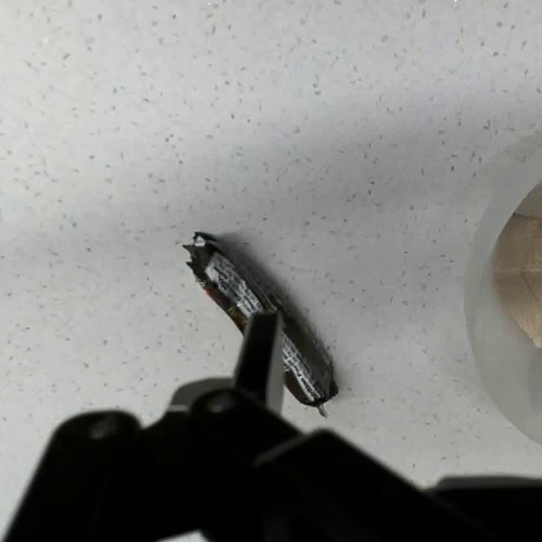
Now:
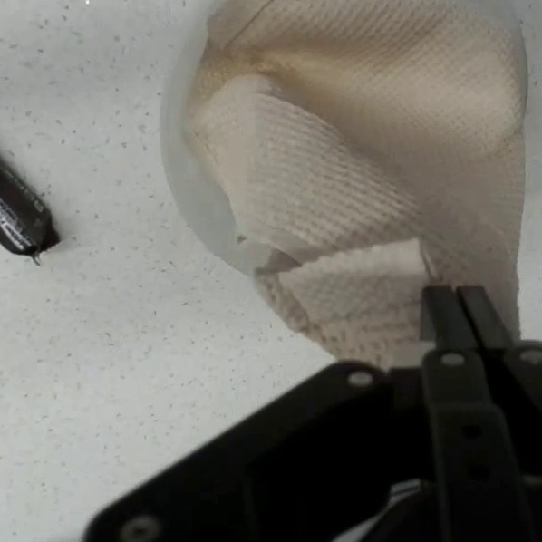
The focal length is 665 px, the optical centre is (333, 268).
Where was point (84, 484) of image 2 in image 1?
out of view
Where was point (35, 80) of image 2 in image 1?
[337, 245]
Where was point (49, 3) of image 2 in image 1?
[358, 180]
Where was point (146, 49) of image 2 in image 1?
[436, 216]
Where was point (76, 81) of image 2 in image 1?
[372, 246]
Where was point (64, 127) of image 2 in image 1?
[356, 286]
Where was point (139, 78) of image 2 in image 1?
[427, 242]
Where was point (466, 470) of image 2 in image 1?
on the gripper
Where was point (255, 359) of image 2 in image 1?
hidden
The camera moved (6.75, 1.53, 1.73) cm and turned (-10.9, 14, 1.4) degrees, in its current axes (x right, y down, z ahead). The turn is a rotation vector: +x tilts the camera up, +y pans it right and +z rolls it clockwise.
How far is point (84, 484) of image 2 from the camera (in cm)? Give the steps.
Match in image 1: out of view, so can't triangulate
Estimated depth ≈ 54.3 cm
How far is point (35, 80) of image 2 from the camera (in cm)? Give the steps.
Match in image 1: (337, 245)
Lens distortion: small
With the camera's turn undone = (337, 245) rotated by (10.9, -14, -1.4) degrees = (167, 115)
Disparity in x = 167 − 35 = 132 px
Pixels from centre = 167 − 333 = -166 px
Depth = (focal length × move right − pixels from centre × move ahead) ÷ disparity = (665 × 6.75 − (-166) × 1.73) ÷ 132 = (4488.75 − (-287.18)) ÷ 132 = 4775.93 ÷ 132 = 36.2 cm
